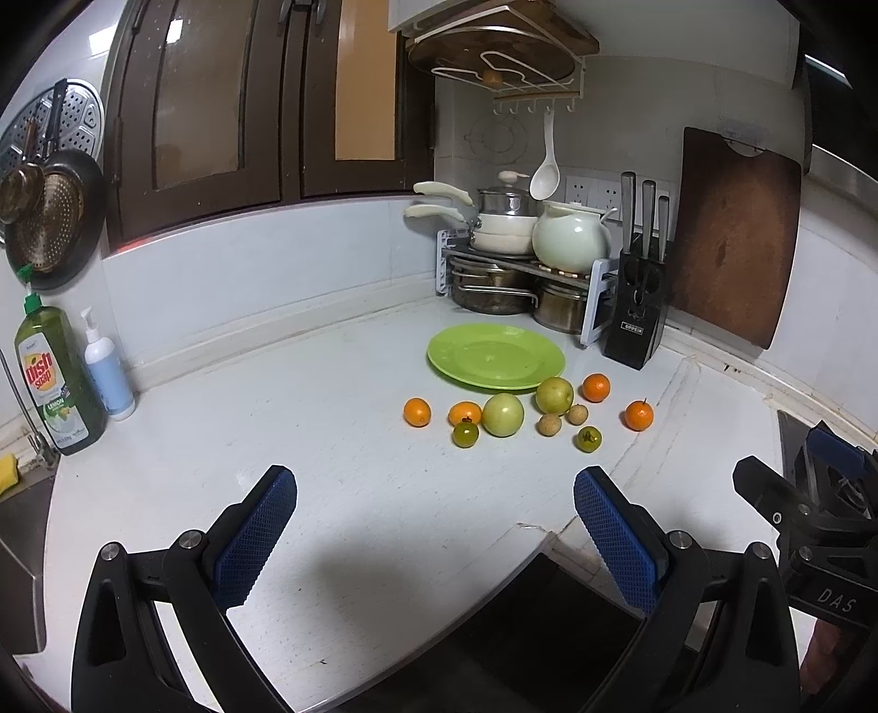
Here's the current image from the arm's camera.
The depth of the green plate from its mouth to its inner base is 1.5 cm.
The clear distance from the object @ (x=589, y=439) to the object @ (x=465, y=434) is 11.4 cm.
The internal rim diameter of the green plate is 19.5 cm.
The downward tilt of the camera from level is 28°.
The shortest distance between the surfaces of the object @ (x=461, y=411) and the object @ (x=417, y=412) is 2.2 cm.
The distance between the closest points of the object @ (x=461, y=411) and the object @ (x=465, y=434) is 1.2 cm.
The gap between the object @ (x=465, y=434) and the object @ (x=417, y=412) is 3.9 cm.
